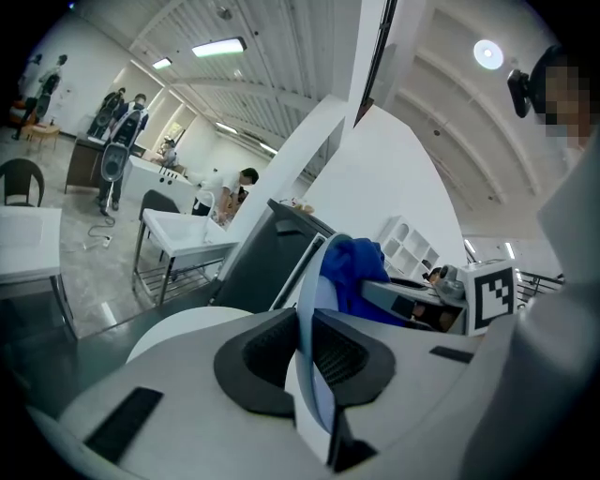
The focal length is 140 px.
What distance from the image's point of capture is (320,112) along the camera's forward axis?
115.6cm

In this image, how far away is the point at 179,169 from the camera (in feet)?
9.780

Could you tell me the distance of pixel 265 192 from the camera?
1230 mm

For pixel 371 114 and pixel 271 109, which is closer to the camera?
pixel 371 114

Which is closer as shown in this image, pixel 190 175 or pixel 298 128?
pixel 298 128

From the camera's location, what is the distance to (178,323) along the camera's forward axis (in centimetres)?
24.1

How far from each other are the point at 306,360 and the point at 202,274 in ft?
5.298

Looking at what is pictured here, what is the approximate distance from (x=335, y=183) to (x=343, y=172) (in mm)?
219

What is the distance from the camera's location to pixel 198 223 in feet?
3.592

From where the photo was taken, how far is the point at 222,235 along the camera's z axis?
3.926 feet

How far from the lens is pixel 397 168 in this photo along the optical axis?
1884 mm

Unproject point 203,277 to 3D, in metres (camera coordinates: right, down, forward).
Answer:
(-1.005, 0.404, 1.289)

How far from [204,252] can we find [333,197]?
1.800 m

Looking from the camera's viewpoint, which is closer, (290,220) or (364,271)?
(364,271)

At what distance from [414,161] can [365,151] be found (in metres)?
0.908

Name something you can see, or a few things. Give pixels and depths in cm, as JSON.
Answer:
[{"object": "plate", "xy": [306, 323], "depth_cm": 9.5}, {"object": "cloth", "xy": [353, 271], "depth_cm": 17.1}]

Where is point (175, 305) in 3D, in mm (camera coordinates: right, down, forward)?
(-921, 489, 793)

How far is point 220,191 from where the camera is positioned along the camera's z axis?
5.188 ft
